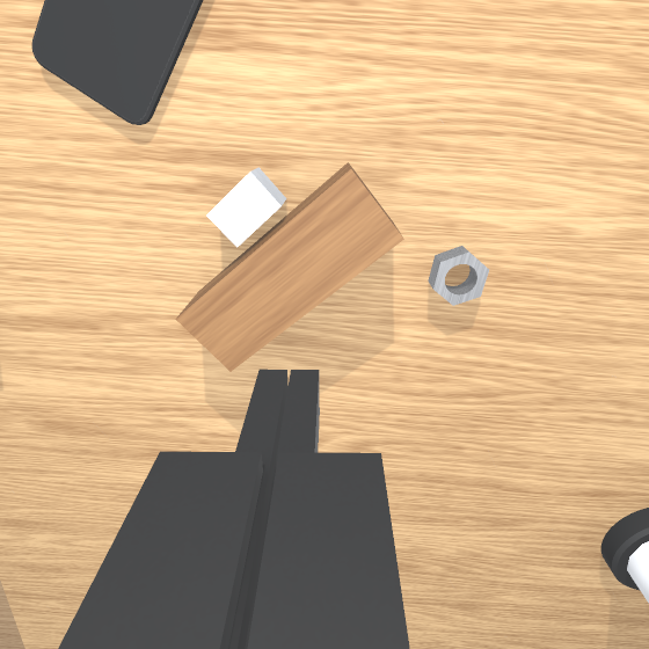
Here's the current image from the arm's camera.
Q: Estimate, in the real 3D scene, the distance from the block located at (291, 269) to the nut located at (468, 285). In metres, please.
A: Approx. 0.123 m
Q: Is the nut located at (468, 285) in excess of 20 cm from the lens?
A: Yes
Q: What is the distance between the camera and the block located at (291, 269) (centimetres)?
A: Approx. 24.3 cm
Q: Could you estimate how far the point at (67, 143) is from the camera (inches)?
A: Approx. 10.4 in
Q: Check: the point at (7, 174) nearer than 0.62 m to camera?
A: Yes
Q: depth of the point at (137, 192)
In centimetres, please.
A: Approx. 27.5 cm
